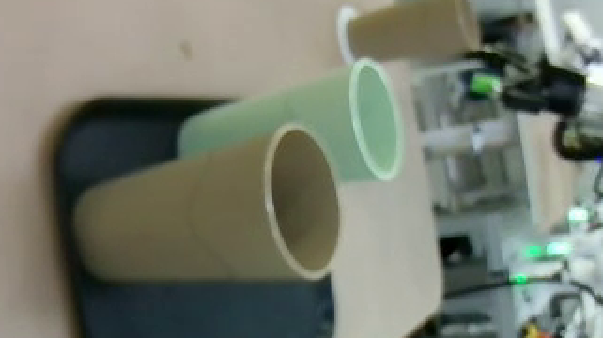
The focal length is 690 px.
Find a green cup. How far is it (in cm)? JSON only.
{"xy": [346, 106], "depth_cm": 44.7}
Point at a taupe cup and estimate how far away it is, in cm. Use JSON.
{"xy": [250, 209], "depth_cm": 34.8}
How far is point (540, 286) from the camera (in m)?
2.215
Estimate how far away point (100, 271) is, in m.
0.435
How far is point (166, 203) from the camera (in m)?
0.385
